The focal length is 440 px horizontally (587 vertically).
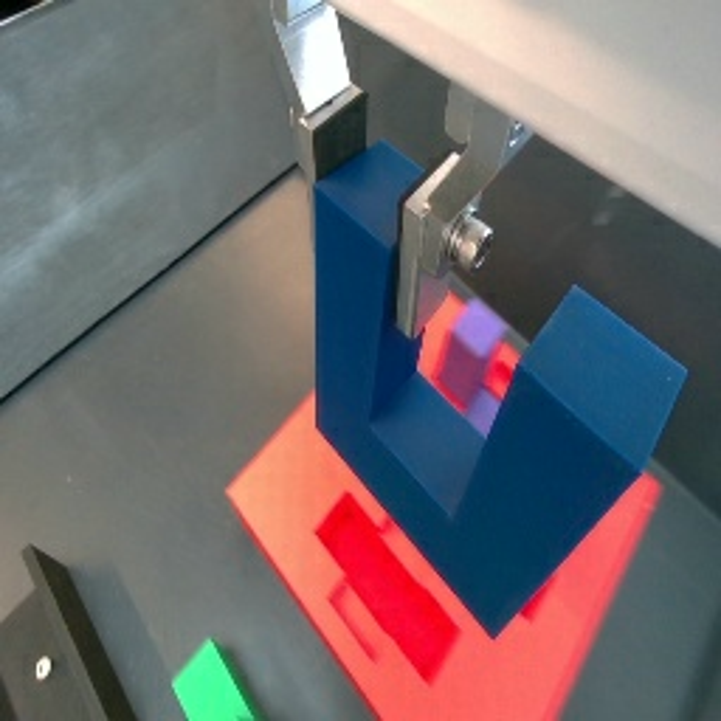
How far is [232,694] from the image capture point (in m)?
0.277

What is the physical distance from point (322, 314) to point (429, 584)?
0.200 meters

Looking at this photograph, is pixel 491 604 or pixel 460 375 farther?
pixel 460 375

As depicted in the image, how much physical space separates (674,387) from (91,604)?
391 mm

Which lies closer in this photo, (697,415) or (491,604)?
(491,604)

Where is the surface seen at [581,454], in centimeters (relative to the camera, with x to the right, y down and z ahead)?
(5.3, 1.7, 10.2)

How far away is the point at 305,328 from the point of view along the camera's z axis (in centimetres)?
44.9

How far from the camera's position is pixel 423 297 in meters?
0.131

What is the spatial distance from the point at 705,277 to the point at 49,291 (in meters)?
0.559

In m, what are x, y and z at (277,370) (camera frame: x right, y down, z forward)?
(-0.073, 0.008, 0.428)

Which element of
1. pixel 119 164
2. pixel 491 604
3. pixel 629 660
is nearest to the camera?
pixel 491 604

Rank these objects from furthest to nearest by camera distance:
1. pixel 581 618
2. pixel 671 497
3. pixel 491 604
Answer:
pixel 671 497
pixel 581 618
pixel 491 604

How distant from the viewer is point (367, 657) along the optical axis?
0.920ft

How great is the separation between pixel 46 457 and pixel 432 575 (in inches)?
13.44

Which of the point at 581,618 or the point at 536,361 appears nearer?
the point at 536,361

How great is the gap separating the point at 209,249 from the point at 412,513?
392 mm

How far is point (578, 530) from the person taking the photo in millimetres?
112

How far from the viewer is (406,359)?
168 mm

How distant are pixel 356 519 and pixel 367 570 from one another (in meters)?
0.030

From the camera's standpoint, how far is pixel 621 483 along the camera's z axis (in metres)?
0.097

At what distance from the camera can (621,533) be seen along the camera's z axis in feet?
1.023

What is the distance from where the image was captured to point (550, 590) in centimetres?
29.6

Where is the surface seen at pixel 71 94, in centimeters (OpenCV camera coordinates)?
(-27.4, -19.5, 42.5)
